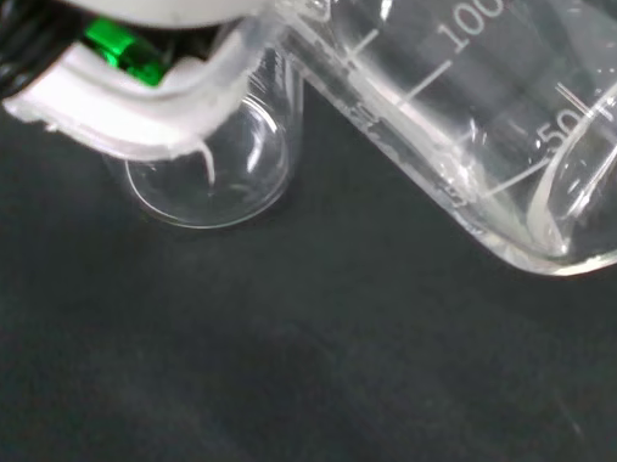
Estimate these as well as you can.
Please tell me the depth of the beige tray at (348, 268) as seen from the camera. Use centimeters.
Beige tray not found.
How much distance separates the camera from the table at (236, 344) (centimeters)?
About 22.2 centimeters.
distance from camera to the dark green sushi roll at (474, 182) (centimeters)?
Not found.
